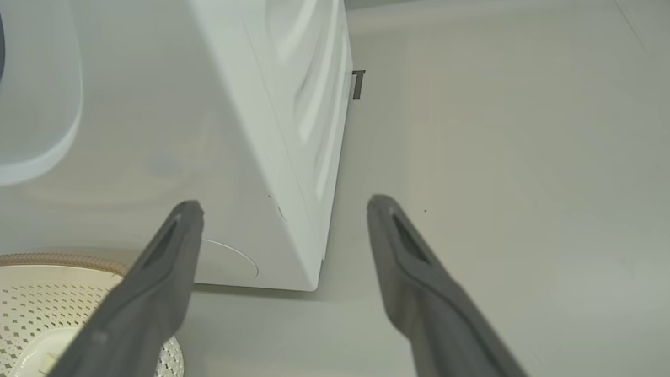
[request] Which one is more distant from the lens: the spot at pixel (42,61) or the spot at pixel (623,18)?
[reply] As for the spot at pixel (42,61) and the spot at pixel (623,18), the farther away is the spot at pixel (623,18).
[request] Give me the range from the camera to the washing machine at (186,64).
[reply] In camera coordinates, the washing machine at (186,64) has a depth of 233 millimetres.
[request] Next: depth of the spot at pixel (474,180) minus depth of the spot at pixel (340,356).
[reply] Relative to the spot at pixel (340,356), the spot at pixel (474,180) is further back by 113 millimetres.
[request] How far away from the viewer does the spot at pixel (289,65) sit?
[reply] The spot at pixel (289,65) lies at roughly 354 millimetres from the camera.
